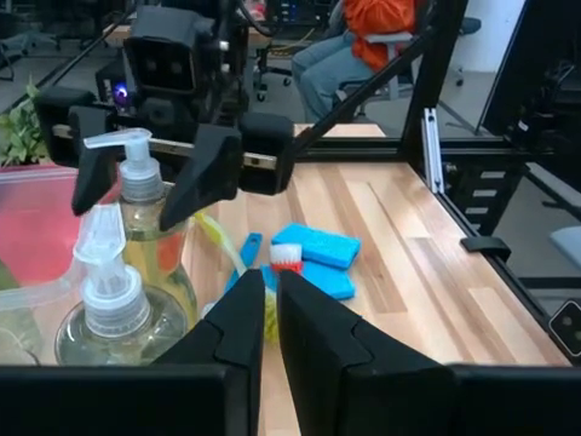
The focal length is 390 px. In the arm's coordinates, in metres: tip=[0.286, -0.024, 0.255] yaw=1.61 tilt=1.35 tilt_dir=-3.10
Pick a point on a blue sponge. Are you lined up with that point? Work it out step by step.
Blue sponge: at (328, 248)
Spot straight below the gripper: below the image
Gap right in the image ≈ 0.093 m
Gap up in the image ≈ 0.295 m
Image right, in the arm's axes = (cos(yaw), sin(yaw)) = (cos(1.61), sin(1.61)) = (-0.039, 0.999)
Image up, in the arm's axes = (-sin(yaw), cos(yaw)) = (-0.999, -0.039)
Move = gap right * image right + gap up * image up = 0.093 * (-0.039, 0.999) + 0.295 * (-0.999, -0.039) = (-0.298, 0.081) m
Goal = tip + move = (0.286, -0.024) + (-0.298, 0.081) = (-0.012, 0.057) m
Distance to move = sqrt((-0.298)^2 + 0.081^2) = 0.309 m
Lined up (within 0.02 m)? 0.309 >= 0.02, so no
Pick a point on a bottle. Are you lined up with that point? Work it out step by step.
Bottle: at (127, 322)
Spot straight below the gripper: below the image
Gap right in the image ≈ -0.058 m
Gap up in the image ≈ 0.034 m
Image right, in the arm's axes = (cos(yaw), sin(yaw)) = (cos(1.61), sin(1.61)) = (-0.039, 0.999)
Image up, in the arm's axes = (-sin(yaw), cos(yaw)) = (-0.999, -0.039)
Move = gap right * image right + gap up * image up = -0.058 * (-0.039, 0.999) + 0.034 * (-0.999, -0.039) = (-0.032, -0.059) m
Goal = tip + move = (0.286, -0.024) + (-0.032, -0.059) = (0.254, -0.083) m
Distance to move = sqrt((-0.032)^2 + (-0.059)^2) = 0.067 m
Lined up (within 0.02 m)? 0.067 >= 0.02, so no
